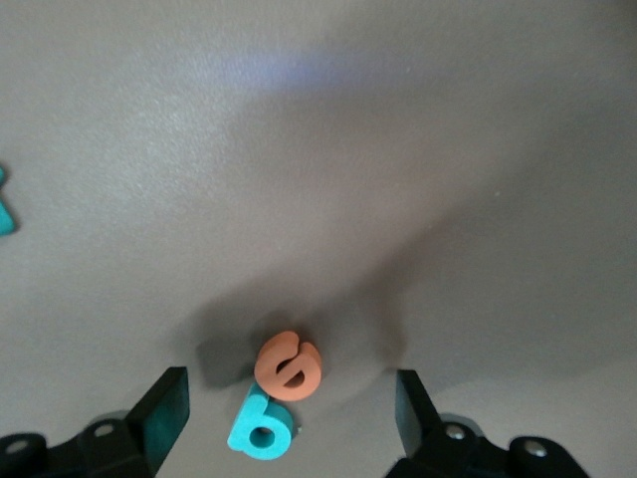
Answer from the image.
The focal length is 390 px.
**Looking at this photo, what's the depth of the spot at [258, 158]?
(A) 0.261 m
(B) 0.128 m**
B

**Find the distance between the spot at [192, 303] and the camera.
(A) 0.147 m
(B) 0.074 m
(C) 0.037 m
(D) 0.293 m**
A

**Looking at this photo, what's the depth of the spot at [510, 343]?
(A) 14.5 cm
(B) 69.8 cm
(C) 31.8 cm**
A

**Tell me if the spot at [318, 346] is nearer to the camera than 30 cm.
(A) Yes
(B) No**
A

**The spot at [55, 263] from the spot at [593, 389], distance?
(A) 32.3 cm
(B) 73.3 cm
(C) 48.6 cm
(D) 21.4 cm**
D

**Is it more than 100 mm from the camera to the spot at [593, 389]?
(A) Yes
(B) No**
A

